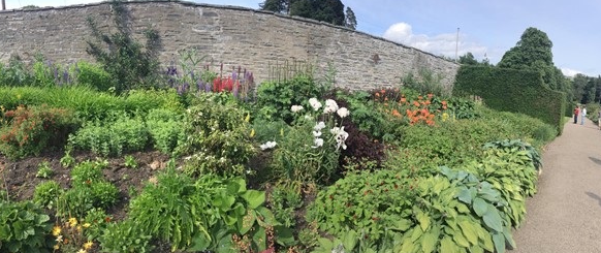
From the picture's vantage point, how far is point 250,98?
7227 millimetres

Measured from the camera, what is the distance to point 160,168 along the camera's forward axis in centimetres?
403

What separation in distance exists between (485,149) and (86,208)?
18.6ft

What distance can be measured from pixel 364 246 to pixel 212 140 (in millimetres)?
1866

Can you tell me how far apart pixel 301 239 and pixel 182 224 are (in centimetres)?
103

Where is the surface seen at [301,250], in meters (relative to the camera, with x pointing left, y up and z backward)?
(0.00, -1.09, -3.07)

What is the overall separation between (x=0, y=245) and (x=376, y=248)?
2819mm

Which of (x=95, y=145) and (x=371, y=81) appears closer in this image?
(x=95, y=145)

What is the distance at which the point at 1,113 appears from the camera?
496cm

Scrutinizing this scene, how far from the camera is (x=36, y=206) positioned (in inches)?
111

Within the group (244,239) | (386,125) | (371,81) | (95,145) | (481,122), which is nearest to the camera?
(244,239)

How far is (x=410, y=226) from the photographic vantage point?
3.13 m

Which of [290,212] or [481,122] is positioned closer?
[290,212]

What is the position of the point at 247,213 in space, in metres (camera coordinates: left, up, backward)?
(0.45, -0.74, -2.97)

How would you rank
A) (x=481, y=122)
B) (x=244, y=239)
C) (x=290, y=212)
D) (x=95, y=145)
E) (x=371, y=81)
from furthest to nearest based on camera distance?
(x=371, y=81)
(x=481, y=122)
(x=95, y=145)
(x=290, y=212)
(x=244, y=239)

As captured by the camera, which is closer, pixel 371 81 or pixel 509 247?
pixel 509 247

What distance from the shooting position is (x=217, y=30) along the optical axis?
871 centimetres

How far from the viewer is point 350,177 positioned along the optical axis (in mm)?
3697

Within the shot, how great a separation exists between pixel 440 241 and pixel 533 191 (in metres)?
3.03

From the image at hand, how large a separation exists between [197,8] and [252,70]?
1983 millimetres

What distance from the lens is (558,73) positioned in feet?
94.9

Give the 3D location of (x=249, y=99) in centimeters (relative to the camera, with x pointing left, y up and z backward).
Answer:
(105, 55, -719)

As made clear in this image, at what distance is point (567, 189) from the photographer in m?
5.76
